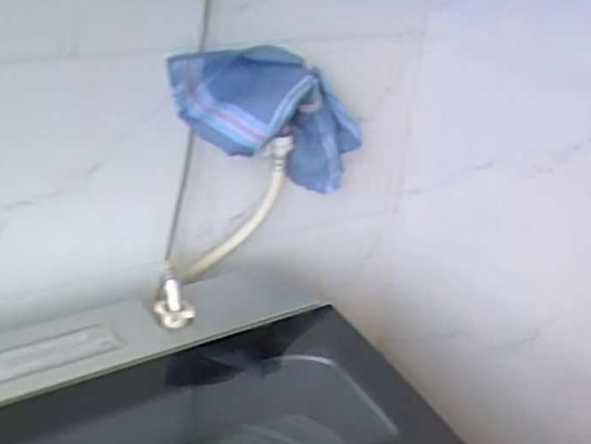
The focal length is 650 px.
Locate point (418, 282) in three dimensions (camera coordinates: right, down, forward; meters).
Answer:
(0.212, 0.105, 1.137)

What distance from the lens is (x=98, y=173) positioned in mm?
849

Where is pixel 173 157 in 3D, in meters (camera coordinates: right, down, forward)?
(-0.161, -0.085, 0.860)

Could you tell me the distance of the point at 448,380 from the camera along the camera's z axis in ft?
3.829

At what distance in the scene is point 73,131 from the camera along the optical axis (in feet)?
2.631

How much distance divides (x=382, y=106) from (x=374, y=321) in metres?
0.466

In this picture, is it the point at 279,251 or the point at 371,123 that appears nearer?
the point at 371,123

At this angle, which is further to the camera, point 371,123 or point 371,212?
point 371,212

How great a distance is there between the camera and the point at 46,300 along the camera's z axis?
866mm

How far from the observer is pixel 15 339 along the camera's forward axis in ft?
2.391

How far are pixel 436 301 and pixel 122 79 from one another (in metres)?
0.655

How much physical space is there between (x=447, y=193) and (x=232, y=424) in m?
0.487

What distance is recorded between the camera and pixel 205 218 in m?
0.960

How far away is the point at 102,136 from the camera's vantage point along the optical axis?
81.2 cm

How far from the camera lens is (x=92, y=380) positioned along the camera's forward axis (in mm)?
670

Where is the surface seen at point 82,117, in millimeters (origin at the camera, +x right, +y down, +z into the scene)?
(-259, -128, 785)

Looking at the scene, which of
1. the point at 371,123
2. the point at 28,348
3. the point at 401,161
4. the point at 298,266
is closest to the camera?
the point at 28,348

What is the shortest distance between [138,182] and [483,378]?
70.3cm

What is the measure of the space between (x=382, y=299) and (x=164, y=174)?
486 millimetres

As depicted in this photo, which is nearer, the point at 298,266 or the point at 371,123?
the point at 371,123

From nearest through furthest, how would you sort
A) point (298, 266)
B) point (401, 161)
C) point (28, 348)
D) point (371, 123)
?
point (28, 348), point (371, 123), point (401, 161), point (298, 266)

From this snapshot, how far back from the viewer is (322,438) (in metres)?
0.809

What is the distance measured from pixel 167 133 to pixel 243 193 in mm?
147
